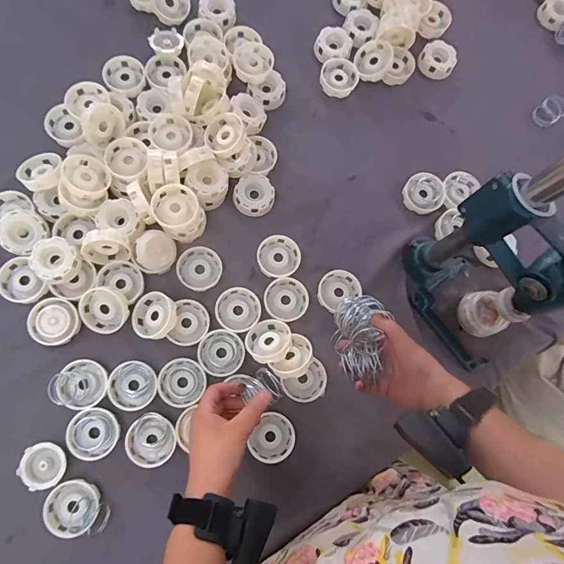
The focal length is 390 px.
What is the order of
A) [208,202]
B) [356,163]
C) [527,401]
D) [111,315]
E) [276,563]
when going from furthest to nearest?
[527,401], [356,163], [208,202], [111,315], [276,563]

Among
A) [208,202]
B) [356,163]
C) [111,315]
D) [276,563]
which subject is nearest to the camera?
[276,563]

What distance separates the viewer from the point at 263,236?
614mm

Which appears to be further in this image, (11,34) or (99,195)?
(11,34)

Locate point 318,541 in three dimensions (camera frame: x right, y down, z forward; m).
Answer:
(0.040, 0.283, 0.409)

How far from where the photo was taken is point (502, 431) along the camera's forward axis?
1.217ft

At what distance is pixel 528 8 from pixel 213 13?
2.009ft

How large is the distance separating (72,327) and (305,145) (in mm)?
472

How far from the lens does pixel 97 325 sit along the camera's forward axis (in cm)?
55.2

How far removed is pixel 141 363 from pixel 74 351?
11.0cm

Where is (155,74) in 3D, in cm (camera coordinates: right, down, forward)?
(-21.8, -35.5, 67.2)

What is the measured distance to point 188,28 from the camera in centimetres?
68.9

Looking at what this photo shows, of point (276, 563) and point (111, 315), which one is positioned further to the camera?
point (111, 315)

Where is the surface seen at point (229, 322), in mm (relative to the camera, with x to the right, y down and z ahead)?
(-79, 61, 568)

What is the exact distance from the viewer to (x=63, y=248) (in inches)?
21.60

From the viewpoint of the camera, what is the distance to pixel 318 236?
62.9cm

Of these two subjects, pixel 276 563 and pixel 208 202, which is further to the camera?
pixel 208 202

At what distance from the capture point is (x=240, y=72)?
0.653 m

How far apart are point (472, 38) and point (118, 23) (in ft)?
2.165

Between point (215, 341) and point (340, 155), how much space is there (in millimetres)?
382

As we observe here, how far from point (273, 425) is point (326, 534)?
0.158 meters

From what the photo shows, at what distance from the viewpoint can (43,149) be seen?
649 mm

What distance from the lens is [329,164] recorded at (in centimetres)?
67.2
